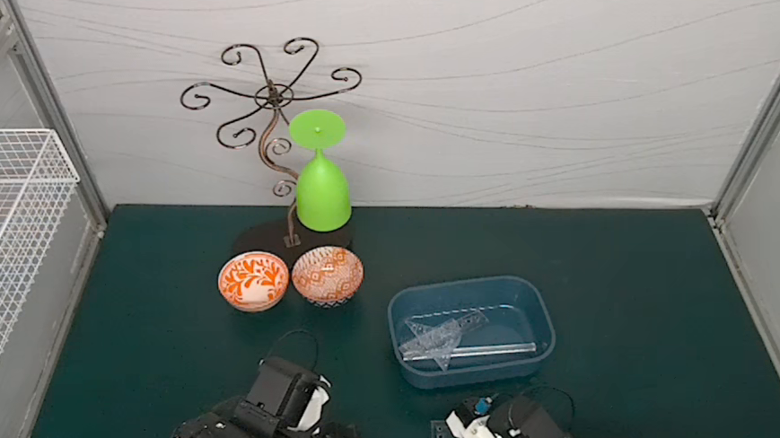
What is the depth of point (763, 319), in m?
1.14
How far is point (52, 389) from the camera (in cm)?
100.5
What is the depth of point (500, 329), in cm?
109.0
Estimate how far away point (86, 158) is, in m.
1.16
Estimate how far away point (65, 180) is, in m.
0.79
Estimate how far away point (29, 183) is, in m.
0.71
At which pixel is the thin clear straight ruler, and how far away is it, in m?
(440, 351), 1.024 m
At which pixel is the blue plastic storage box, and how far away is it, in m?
(452, 332), 1.052 m
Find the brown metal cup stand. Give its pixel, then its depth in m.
(285, 235), 1.155 m
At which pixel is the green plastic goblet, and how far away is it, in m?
(322, 197), 0.940 m
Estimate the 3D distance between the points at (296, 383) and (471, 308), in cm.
46.3
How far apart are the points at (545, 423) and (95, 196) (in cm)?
91.7
